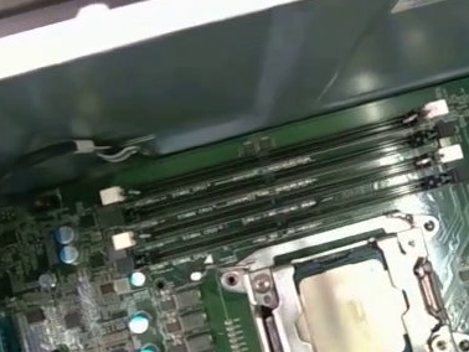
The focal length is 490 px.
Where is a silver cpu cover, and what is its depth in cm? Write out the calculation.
Position in the image: (346, 300)
Opposite edges: (260, 338), (436, 287)
Apparent size = √((436 − 260)² + (338 − 287)²) = 183 px
Physical size ≈ 8.1 cm
Distance = focal length × physical size / apparent size = 490 × 8.1 / 183 = 21.7 cm
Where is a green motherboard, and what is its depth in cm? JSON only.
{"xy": [109, 272], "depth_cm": 22.5}
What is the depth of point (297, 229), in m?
0.226
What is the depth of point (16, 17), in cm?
8.2
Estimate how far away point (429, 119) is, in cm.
21.8
